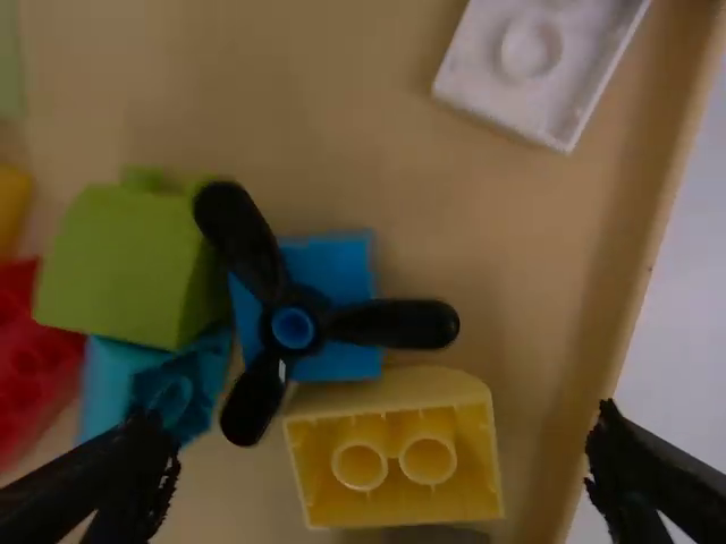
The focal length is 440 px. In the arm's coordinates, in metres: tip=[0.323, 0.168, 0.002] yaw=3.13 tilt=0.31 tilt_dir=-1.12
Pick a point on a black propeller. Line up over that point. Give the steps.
Black propeller: pixel (297, 326)
Where the gripper would land: (379, 421)
Error right in the image ~ -0.016 m
Error up in the image ~ 0.023 m
Image right, in the arm's axes = (cos(yaw), sin(yaw)) = (cos(3.13), sin(3.13)) = (-1.000, 0.012)
Image up, in the arm's axes = (-sin(yaw), cos(yaw)) = (-0.012, -1.000)
Move = error right * image right + error up * image up = -0.016 * (-1.000, 0.012) + 0.023 * (-0.012, -1.000) = (0.016, -0.023) m
Goal = tip + move = (0.323, 0.168) + (0.016, -0.023) = (0.339, 0.145) m
Distance to move = sqrt(0.016**2 + (-0.023)**2) = 0.028 m
Lined up before the move (within 0.02 m)? 0.028 >= 0.02, so no
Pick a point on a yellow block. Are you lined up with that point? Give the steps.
Yellow block: pixel (395, 449)
Where the gripper would land: (379, 421)
Error right in the image ~ 0.004 m
Error up in the image ~ -0.007 m
Image right, in the arm's axes = (cos(yaw), sin(yaw)) = (cos(3.13), sin(3.13)) = (-1.000, 0.012)
Image up, in the arm's axes = (-sin(yaw), cos(yaw)) = (-0.012, -1.000)
Move = error right * image right + error up * image up = 0.004 * (-1.000, 0.012) + (-0.007) * (-0.012, -1.000) = (-0.004, 0.007) m
Goal = tip + move = (0.323, 0.168) + (-0.004, 0.007) = (0.319, 0.175) m
Distance to move = sqrt((-0.004)**2 + 0.007**2) = 0.008 m
Lined up (within 0.02 m)? 0.008 < 0.02, so yes
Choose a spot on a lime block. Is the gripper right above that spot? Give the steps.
Lime block: pixel (131, 258)
Where the gripper would land: (379, 421)
Error right in the image ~ -0.050 m
Error up in the image ~ 0.037 m
Image right, in the arm's axes = (cos(yaw), sin(yaw)) = (cos(3.13), sin(3.13)) = (-1.000, 0.012)
Image up, in the arm's axes = (-sin(yaw), cos(yaw)) = (-0.012, -1.000)
Move = error right * image right + error up * image up = -0.050 * (-1.000, 0.012) + 0.037 * (-0.012, -1.000) = (0.050, -0.038) m
Goal = tip + move = (0.323, 0.168) + (0.050, -0.038) = (0.373, 0.130) m
Distance to move = sqrt(0.050**2 + (-0.038)**2) = 0.063 m
Lined up (within 0.02 m)? 0.063 >= 0.02, so no
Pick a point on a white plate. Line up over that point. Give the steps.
White plate: pixel (533, 62)
Where the gripper would land: (379, 421)
Error right in the image ~ 0.032 m
Error up in the image ~ 0.077 m
Image right, in the arm's axes = (cos(yaw), sin(yaw)) = (cos(3.13), sin(3.13)) = (-1.000, 0.012)
Image up, in the arm's axes = (-sin(yaw), cos(yaw)) = (-0.012, -1.000)
Move = error right * image right + error up * image up = 0.032 * (-1.000, 0.012) + 0.077 * (-0.012, -1.000) = (-0.033, -0.077) m
Goal = tip + move = (0.323, 0.168) + (-0.033, -0.077) = (0.290, 0.091) m
Distance to move = sqrt((-0.033)**2 + (-0.077)**2) = 0.084 m
Lined up before the move (within 0.02 m)? 0.084 >= 0.02, so no
